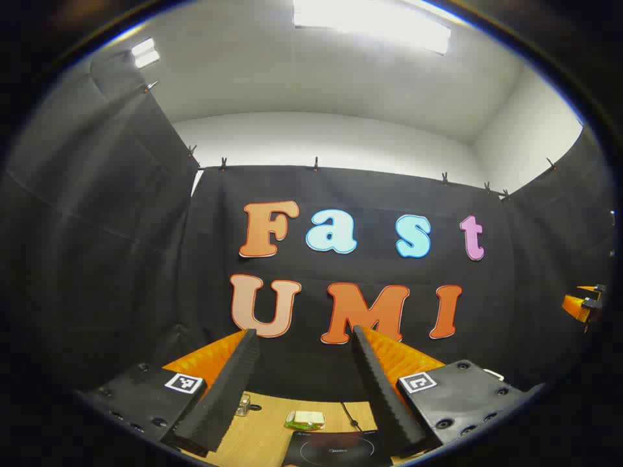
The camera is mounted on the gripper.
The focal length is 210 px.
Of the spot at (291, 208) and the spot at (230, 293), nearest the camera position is the spot at (230, 293).
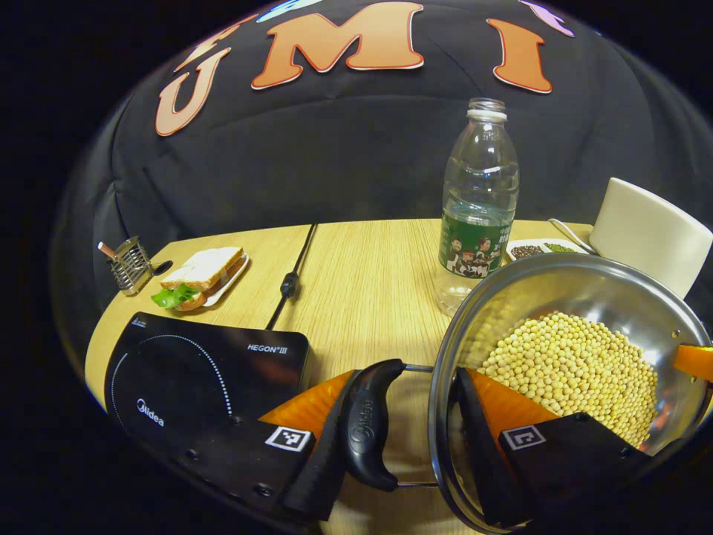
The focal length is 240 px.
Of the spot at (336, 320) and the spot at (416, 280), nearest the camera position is the spot at (336, 320).
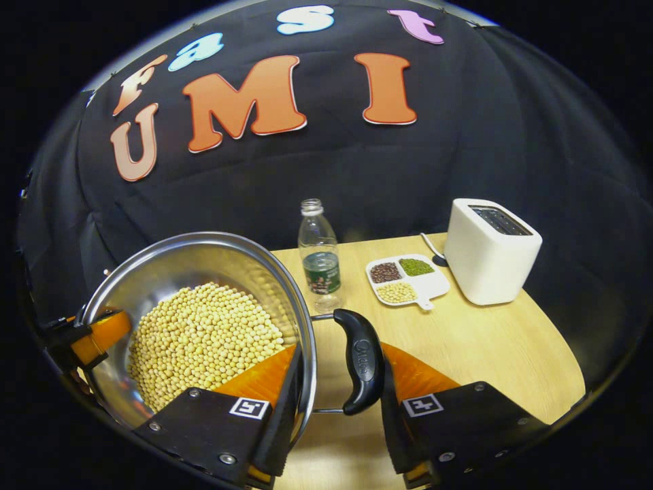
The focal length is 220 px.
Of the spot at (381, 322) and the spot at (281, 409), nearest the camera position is the spot at (281, 409).
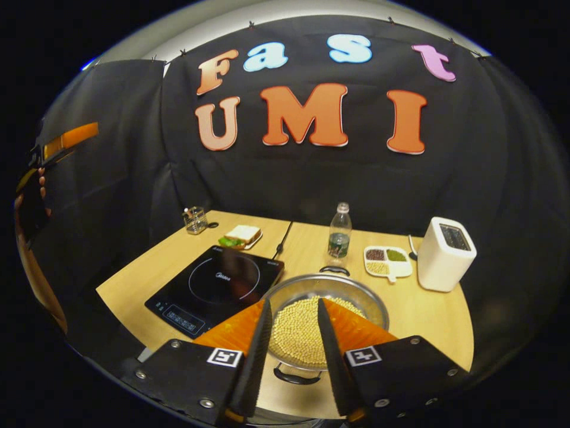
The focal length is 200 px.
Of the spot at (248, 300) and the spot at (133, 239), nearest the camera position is the spot at (248, 300).
